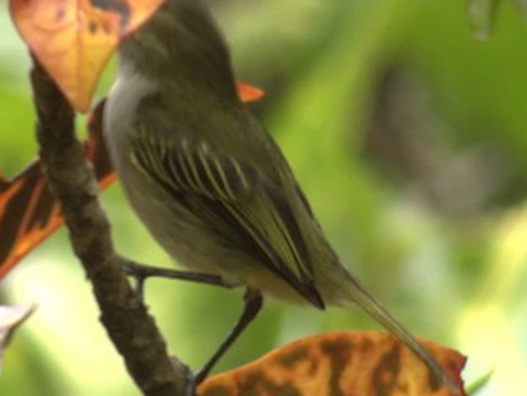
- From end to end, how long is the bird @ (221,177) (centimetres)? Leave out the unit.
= 10.4
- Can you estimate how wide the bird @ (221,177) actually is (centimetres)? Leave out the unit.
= 4.1
